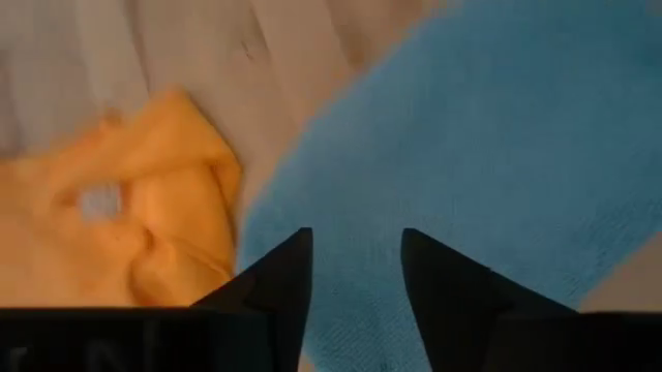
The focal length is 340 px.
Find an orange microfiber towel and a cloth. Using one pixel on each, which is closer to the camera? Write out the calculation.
Orange microfiber towel: pixel (146, 254), depth ≈ 18.7 cm
Cloth: pixel (486, 146), depth ≈ 16.4 cm
Depths: 16.4 < 18.7
Closer: cloth
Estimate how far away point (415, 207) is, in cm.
16.8
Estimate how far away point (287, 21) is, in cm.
20.4
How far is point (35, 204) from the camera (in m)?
0.217
